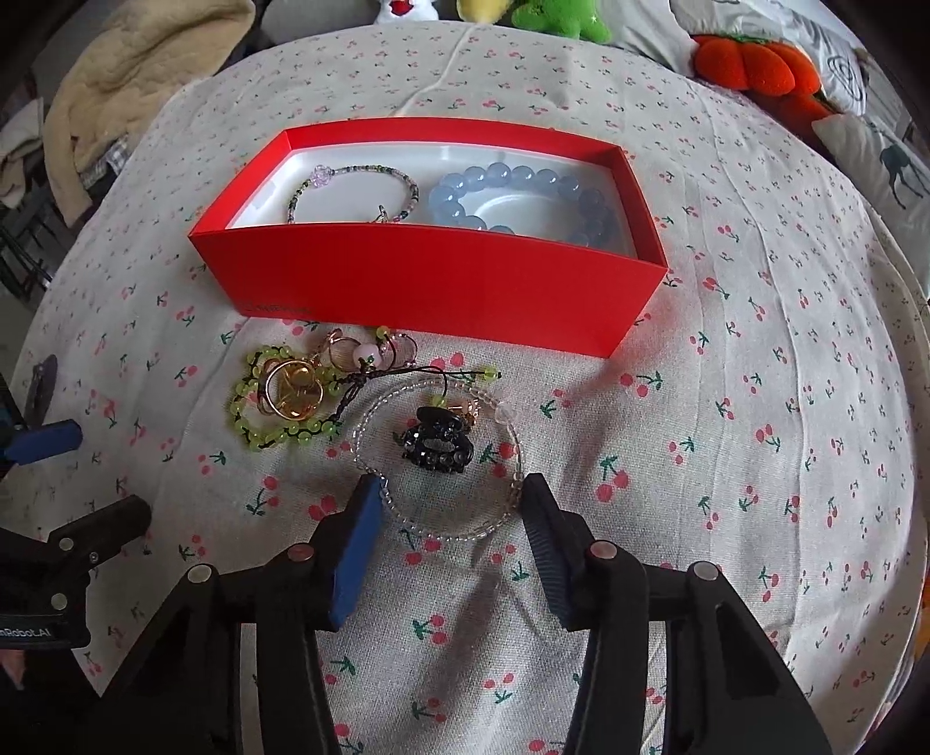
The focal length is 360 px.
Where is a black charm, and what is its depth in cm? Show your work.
Pixel: (437, 444)
Opposite edges: (413, 427), (472, 457)
Size in pixels = √((472 − 413)² + (457 − 427)²) = 66 px
Actual size ≈ 2.3 cm
Distance = focal length × actual size ÷ size in pixels = 360 × 2.3 ÷ 66 = 12.5 cm
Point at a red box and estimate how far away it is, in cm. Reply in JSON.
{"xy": [453, 281], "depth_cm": 11.9}
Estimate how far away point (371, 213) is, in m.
0.135
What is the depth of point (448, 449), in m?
0.122
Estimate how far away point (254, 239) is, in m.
0.108
